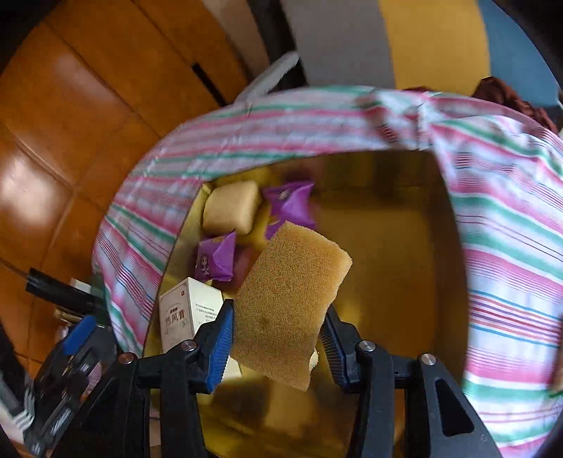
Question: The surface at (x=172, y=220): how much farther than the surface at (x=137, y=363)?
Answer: The surface at (x=172, y=220) is farther by 29.2 centimeters.

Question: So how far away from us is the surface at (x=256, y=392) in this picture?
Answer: 17.1 centimeters or so.

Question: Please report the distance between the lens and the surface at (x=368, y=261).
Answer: It's roughly 18.3 centimeters from the lens.

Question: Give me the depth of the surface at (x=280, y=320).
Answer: Its depth is about 9.4 centimeters.

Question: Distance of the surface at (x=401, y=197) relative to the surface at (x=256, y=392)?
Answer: It comes to 24.0 centimeters.

